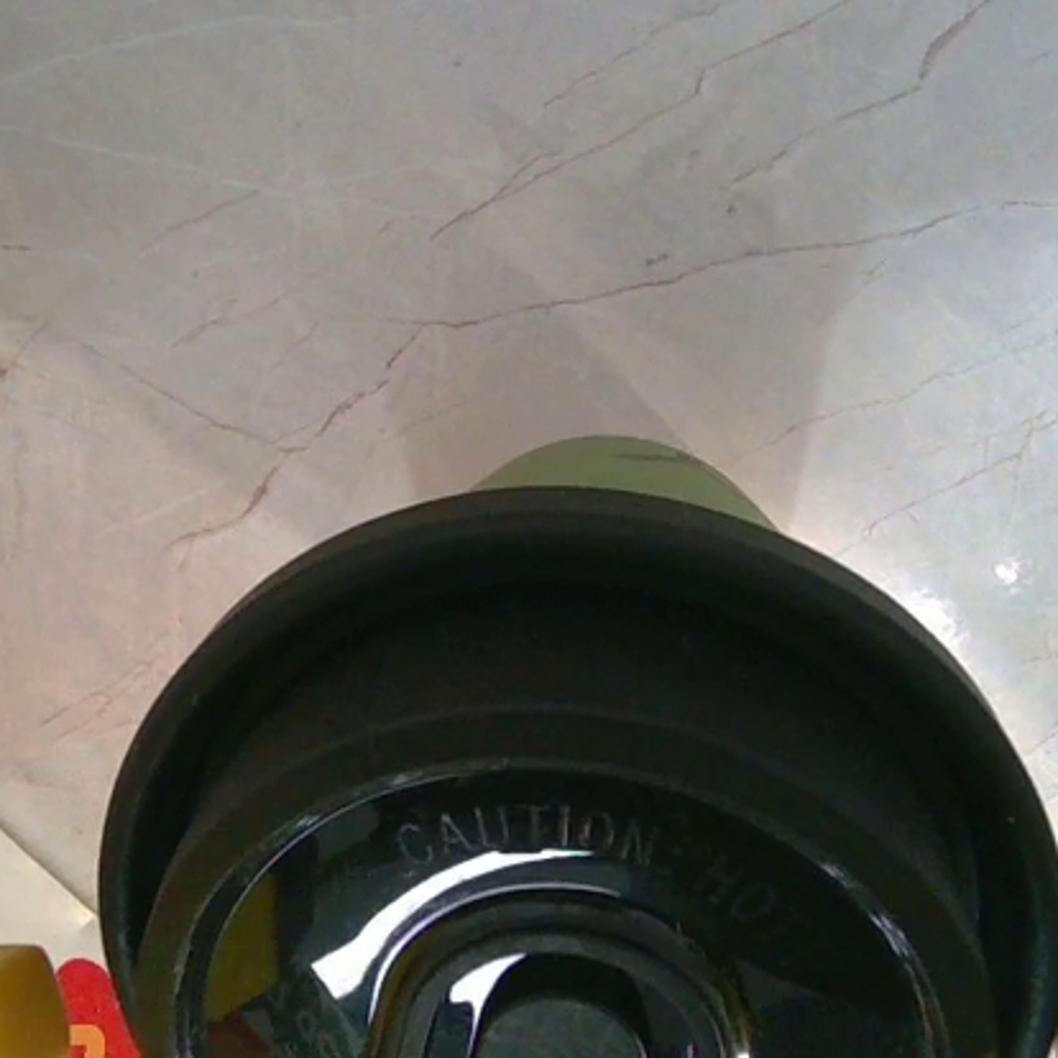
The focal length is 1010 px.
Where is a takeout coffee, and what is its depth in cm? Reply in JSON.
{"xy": [581, 844], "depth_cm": 7.8}
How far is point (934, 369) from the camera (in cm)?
17.3
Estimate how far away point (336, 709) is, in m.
0.080
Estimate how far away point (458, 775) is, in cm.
7.5
